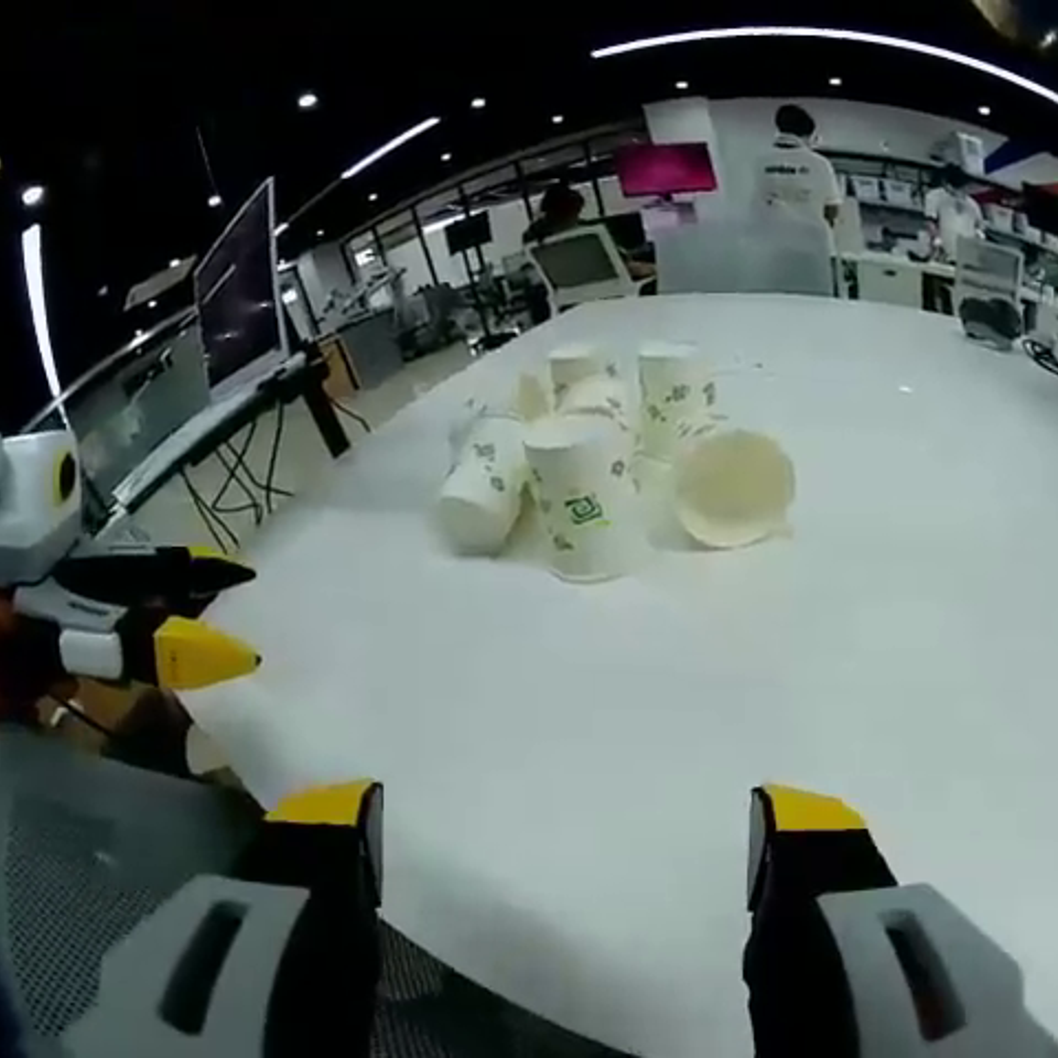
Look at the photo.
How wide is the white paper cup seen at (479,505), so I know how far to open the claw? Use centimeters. Approximately 5 centimeters.
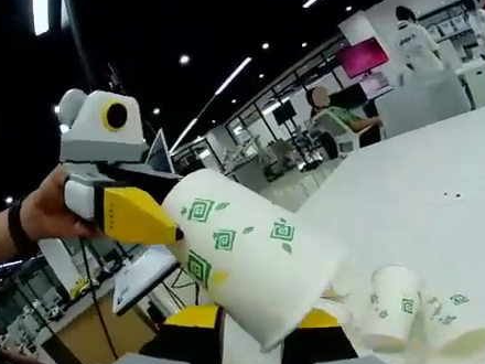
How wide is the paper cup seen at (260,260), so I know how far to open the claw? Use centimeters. Approximately 5 centimeters.
